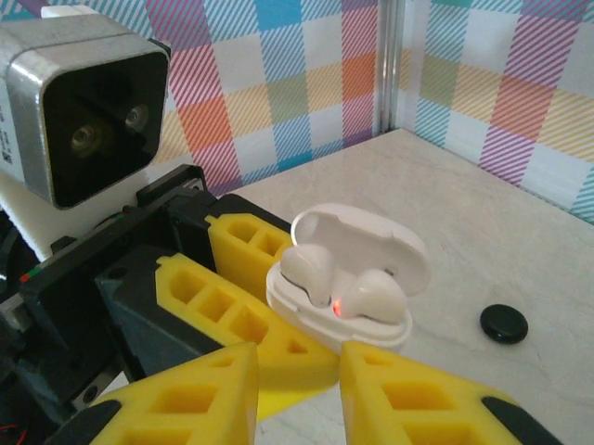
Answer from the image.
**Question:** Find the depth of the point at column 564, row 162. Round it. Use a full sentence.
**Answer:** Looking through the camera, the point at column 564, row 162 is about 56cm away.

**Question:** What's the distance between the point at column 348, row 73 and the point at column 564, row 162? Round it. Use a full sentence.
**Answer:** A straight line from the point at column 348, row 73 to the point at column 564, row 162 would be 43cm long.

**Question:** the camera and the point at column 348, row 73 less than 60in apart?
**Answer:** yes

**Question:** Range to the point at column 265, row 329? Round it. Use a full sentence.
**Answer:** From where the picture was taken, the point at column 265, row 329 is about 11cm away.

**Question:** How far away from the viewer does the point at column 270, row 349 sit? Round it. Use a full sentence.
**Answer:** Along the camera's viewing axis, the point at column 270, row 349 is 10cm out.

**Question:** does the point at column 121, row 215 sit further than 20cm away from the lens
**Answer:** no

